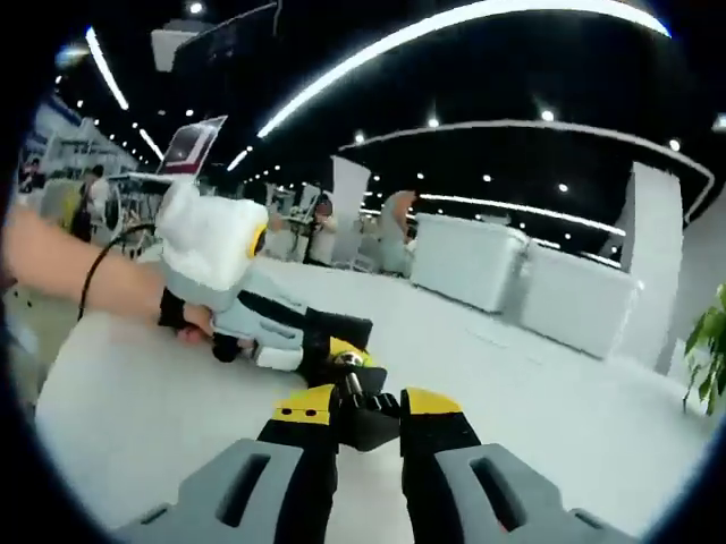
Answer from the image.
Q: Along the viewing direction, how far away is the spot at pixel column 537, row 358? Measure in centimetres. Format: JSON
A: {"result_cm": 36.3}
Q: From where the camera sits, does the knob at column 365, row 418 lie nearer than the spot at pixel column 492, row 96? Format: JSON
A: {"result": true}
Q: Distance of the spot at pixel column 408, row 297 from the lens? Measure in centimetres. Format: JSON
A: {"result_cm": 66.0}
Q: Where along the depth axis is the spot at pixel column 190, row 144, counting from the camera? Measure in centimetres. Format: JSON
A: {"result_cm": 55.3}
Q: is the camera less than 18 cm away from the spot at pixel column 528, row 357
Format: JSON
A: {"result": false}
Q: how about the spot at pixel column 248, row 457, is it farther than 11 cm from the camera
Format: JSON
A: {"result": false}
